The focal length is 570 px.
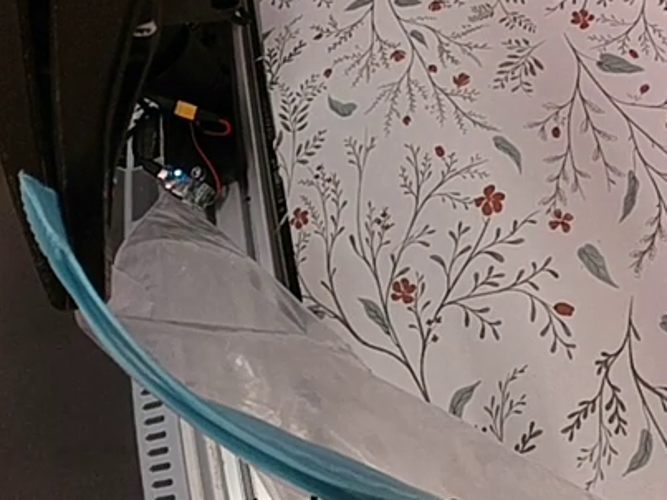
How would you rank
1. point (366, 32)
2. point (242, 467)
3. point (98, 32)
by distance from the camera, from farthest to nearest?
point (366, 32), point (242, 467), point (98, 32)

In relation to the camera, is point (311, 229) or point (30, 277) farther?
point (30, 277)

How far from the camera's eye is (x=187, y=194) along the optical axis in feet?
1.363

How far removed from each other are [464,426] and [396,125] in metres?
0.207

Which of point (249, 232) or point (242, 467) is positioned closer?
point (242, 467)

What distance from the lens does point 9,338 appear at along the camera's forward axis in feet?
1.502

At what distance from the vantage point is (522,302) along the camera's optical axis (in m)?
0.309

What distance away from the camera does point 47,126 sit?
89 mm

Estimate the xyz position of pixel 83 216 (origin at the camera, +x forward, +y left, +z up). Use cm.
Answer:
(9.4, 4.4, 0.6)

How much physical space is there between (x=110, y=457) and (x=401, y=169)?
0.960 ft

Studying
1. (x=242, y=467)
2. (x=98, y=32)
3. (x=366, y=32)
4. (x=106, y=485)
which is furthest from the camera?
(x=366, y=32)

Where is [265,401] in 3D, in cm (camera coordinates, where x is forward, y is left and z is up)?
(33.9, 4.2, -9.3)

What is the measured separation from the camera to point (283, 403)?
0.335 metres

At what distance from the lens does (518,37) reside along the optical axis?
0.376 metres

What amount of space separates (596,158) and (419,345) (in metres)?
0.160

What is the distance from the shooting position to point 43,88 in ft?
0.283

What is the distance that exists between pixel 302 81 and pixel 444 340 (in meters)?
0.235

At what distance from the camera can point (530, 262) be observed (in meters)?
0.316

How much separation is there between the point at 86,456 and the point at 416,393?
0.254 m

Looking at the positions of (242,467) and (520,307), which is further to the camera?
(242,467)

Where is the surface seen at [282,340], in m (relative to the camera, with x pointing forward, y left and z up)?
(0.353, 0.032, -0.057)

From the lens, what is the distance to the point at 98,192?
93mm

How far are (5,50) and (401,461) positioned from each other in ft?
0.919
